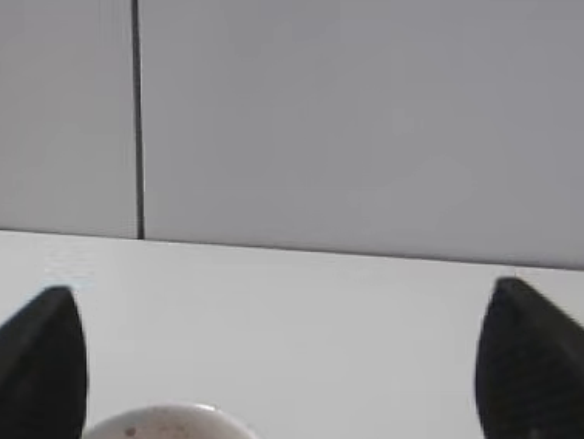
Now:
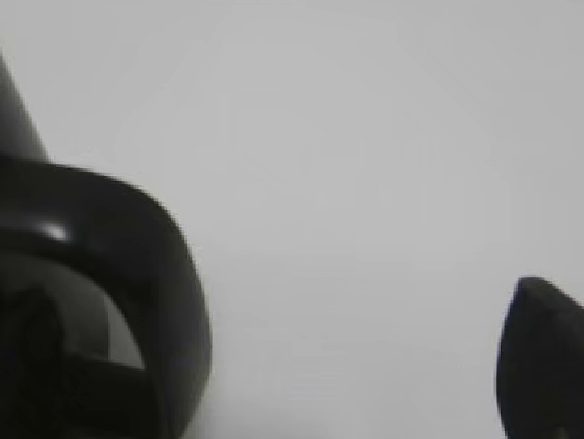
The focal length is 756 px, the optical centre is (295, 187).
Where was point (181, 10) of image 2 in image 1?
[278, 377]
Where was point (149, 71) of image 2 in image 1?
[265, 426]
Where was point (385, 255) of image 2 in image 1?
out of view
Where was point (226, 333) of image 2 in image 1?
out of view
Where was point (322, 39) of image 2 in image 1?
[368, 404]
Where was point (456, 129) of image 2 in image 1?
out of view
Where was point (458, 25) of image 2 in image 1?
[450, 397]
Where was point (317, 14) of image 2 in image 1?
[363, 384]
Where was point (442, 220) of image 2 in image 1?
out of view
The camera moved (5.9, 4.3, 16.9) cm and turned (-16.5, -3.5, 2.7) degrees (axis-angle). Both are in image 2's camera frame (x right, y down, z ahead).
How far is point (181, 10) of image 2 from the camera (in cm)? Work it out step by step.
In image 1: (278, 377)
Lens distortion: small
With the camera's turn undone = (278, 377) rotated by (16.5, 3.5, -2.7) degrees = (328, 155)
Disparity in x = 328 − 181 = 147 px
Pixels from centre = 328 − 295 = 33 px
Depth = (focal length × move right − pixels from centre × move ahead) ÷ disparity = (756 × 5.9 − 33 × 16.9) ÷ 147 = (4460.4 − 557.7) ÷ 147 = 3902.7 ÷ 147 = 26.5 cm
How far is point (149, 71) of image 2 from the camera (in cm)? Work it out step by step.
In image 1: (265, 426)
Lens distortion: small
With the camera's turn undone = (265, 426) rotated by (16.5, 3.5, -2.7) degrees = (318, 201)
Disparity in x = 318 − 149 = 169 px
Pixels from centre = 318 − 295 = 23 px
Depth = (focal length × move right − pixels from centre × move ahead) ÷ disparity = (756 × 5.9 − 23 × 16.9) ÷ 169 = (4460.4 − 388.7) ÷ 169 = 4071.7 ÷ 169 = 24.1 cm
